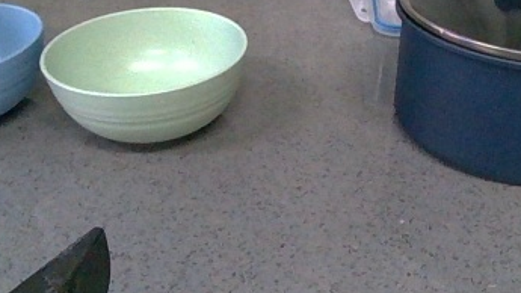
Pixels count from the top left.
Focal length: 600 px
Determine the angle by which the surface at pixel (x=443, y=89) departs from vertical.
~4 deg
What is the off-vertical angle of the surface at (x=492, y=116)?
~4 deg
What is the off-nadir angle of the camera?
~56 deg
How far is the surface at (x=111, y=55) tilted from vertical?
~26 deg
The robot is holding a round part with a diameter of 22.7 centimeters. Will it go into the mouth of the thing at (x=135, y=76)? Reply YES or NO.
NO
